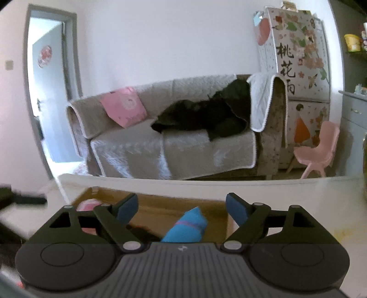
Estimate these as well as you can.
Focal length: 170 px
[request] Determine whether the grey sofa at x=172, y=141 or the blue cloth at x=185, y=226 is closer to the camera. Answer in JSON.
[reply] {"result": "blue cloth"}
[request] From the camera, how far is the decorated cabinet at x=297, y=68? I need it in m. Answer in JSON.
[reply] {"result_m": 0.87}
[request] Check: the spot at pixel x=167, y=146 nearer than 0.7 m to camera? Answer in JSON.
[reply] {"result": false}
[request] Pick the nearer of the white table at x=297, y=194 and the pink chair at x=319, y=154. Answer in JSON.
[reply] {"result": "white table"}
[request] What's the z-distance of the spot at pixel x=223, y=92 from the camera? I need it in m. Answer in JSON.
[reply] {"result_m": 1.13}
